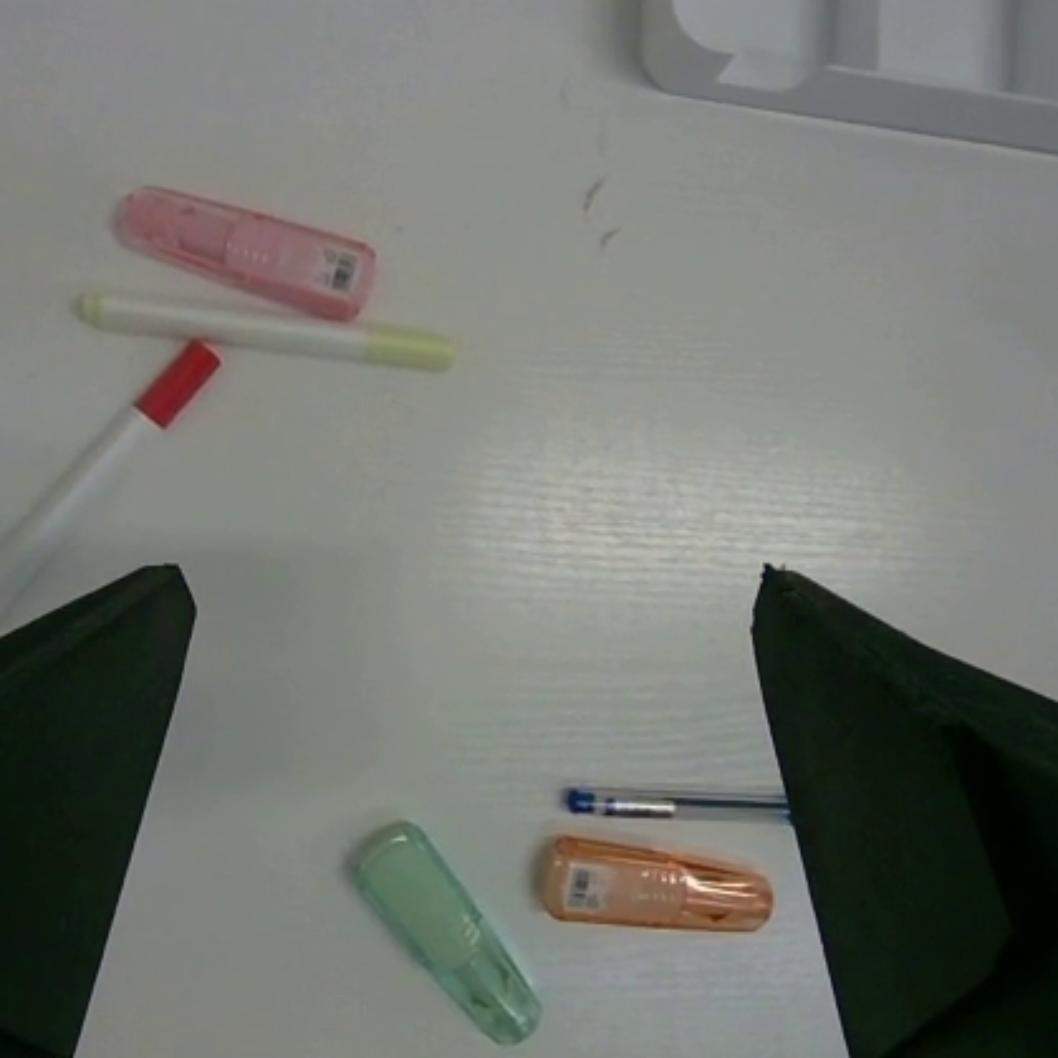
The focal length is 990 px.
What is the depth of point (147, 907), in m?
0.321
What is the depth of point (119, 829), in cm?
12.5
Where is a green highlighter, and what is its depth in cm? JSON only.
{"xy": [405, 877], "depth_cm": 32.9}
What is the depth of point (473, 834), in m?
0.343
